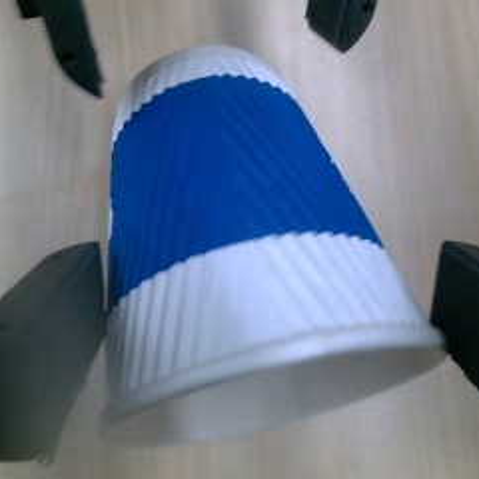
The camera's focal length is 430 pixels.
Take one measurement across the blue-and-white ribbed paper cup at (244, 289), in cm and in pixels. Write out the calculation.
True size ≈ 10.7 cm
Edges: (169, 54), (286, 419)
Size in the image = √((286 - 169)² + (419 - 54)²) = 383 px
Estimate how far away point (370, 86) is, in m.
0.172
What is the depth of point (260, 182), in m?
0.090
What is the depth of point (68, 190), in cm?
16.4
